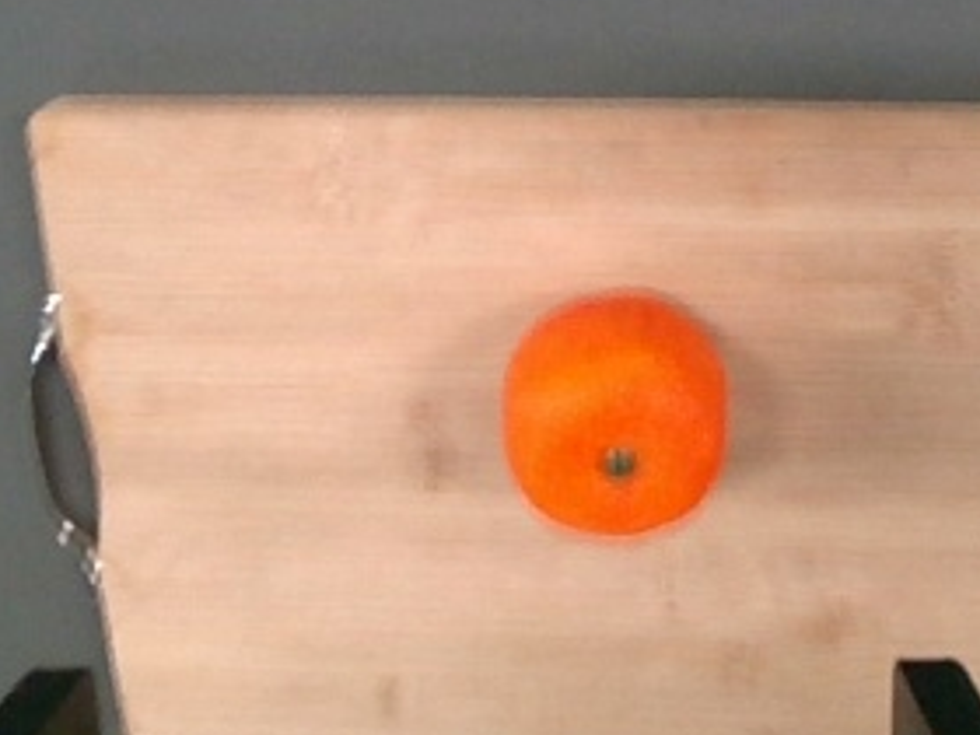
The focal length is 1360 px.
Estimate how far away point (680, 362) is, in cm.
38.0
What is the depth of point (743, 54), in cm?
40.3
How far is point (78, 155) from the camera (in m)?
0.411
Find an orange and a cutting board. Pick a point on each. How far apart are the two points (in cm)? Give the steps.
Orange: at (614, 397), depth ≈ 37.3 cm
Cutting board: at (302, 285), depth ≈ 42.4 cm
Gap across the image ≈ 10.1 cm
Depth gap = 42.4 − 37.3 = 5.1 cm
Distance = √(gap across the image² + depth gap²) = √(10.1² + 5.1²) = 11.3 cm
